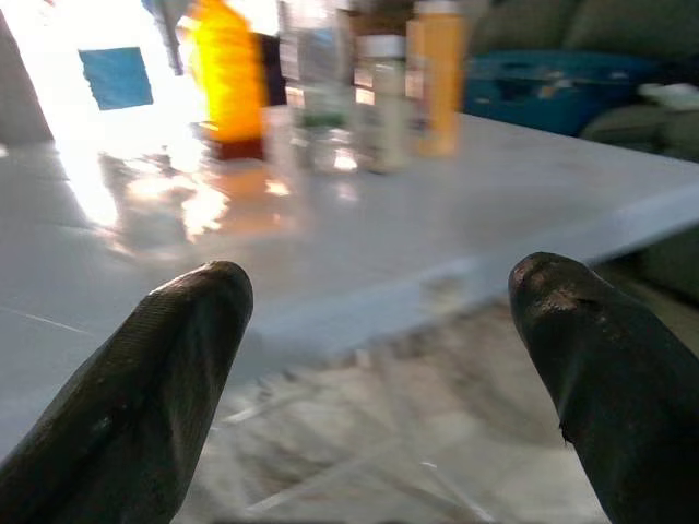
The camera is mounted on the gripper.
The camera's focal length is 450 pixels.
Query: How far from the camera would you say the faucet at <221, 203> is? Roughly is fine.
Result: not in this picture
